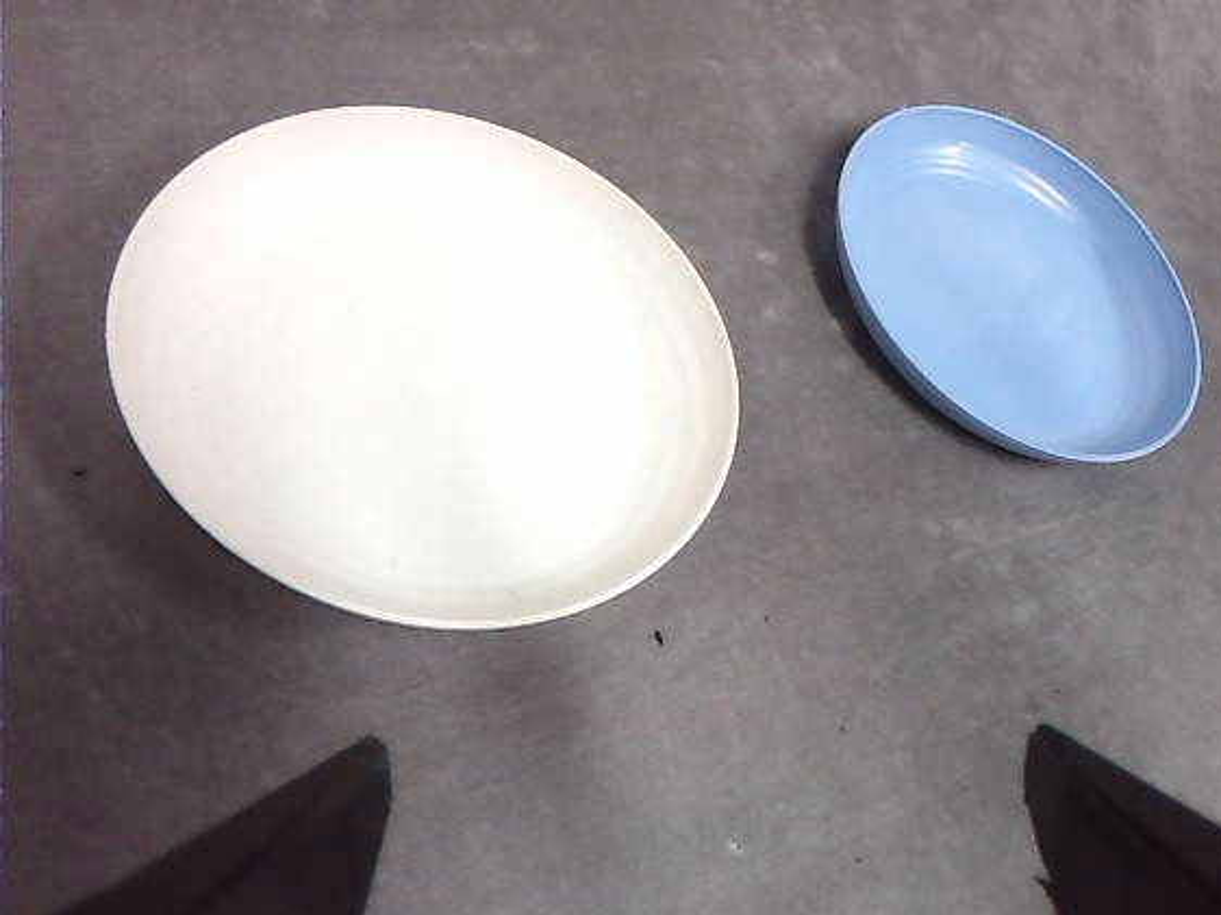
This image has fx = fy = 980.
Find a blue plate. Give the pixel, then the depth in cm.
<1020, 281>, 49 centimeters

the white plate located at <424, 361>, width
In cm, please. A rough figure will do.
20 centimeters

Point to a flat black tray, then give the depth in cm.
No flat black tray in view, so I can't say.

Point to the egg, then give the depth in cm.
I can't find the egg in this picture.

